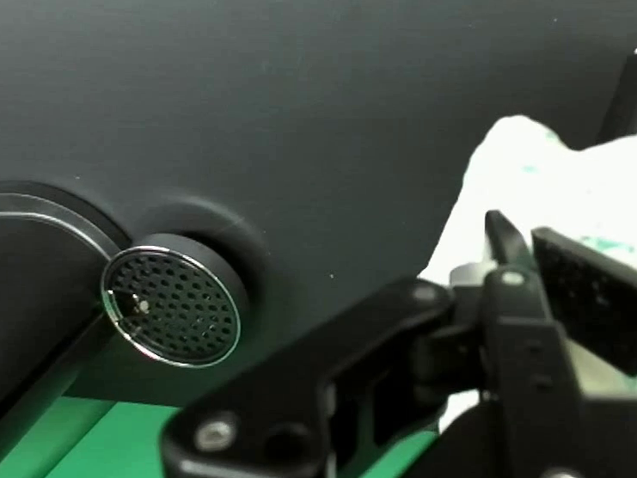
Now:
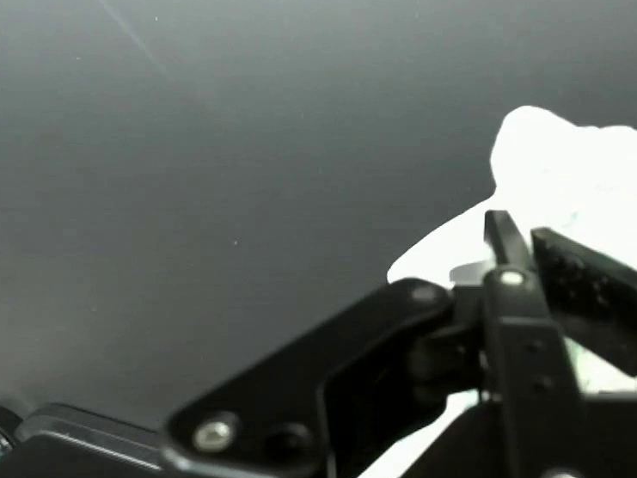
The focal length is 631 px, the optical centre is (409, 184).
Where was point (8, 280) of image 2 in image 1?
out of view
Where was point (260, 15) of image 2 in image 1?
out of view
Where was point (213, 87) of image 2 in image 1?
out of view
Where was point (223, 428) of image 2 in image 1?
on the gripper
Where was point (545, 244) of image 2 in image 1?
on the gripper
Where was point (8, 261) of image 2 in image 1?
out of view
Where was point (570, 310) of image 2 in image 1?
on the gripper
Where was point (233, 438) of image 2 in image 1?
on the gripper
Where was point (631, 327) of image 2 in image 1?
on the gripper
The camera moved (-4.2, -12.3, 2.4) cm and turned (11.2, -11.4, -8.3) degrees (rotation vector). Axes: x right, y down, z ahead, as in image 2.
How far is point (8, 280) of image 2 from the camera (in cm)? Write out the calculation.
In image 1: out of view, so can't triangulate
Depth by eye ≈ 47.2 cm
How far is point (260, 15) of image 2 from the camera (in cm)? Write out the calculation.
In image 1: out of view, so can't triangulate
Depth by eye ≈ 32.3 cm
